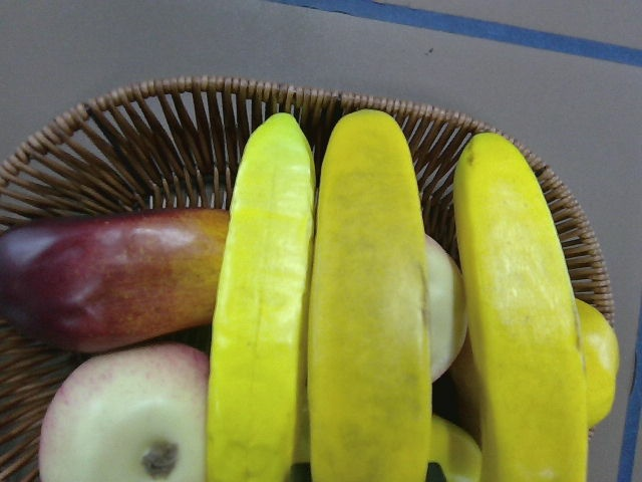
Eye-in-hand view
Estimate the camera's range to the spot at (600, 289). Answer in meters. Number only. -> 0.236
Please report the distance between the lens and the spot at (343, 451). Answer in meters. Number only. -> 0.132
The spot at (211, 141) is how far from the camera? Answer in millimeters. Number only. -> 227
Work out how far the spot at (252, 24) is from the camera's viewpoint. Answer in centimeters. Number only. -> 24.7
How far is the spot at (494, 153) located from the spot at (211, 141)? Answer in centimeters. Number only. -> 13.1
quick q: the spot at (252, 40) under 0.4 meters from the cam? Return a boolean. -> true
